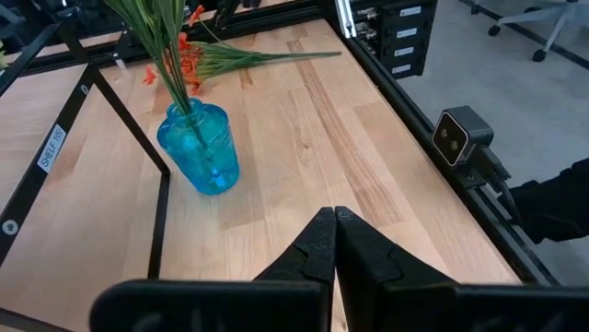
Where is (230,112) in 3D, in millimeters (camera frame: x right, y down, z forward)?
(-98, -83, 436)

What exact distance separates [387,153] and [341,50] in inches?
10.30

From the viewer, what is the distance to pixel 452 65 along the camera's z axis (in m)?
1.939

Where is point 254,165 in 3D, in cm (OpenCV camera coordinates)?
(-5.1, -0.4, 35.8)

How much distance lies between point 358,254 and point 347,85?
16.09 inches

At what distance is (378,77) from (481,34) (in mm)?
2294

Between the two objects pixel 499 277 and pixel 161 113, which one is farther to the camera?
pixel 161 113

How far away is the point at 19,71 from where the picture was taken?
178 mm

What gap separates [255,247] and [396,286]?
0.244 metres

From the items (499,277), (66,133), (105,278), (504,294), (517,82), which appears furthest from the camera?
(517,82)

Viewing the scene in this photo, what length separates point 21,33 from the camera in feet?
7.669

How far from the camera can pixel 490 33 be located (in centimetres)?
216.9

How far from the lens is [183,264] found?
0.925ft

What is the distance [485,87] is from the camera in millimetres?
1757

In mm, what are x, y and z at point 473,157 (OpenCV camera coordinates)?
(166, -11, 278)

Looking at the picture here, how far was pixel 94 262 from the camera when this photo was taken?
0.294 m

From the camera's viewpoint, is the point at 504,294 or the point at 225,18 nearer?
the point at 504,294

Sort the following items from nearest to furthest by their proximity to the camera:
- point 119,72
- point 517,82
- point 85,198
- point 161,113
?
point 85,198
point 161,113
point 119,72
point 517,82

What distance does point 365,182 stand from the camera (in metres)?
0.321

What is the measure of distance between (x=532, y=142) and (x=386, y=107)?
1441 millimetres

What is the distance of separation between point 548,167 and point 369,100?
136.5cm

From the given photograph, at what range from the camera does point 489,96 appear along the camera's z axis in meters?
1.693

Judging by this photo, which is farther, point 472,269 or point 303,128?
point 303,128
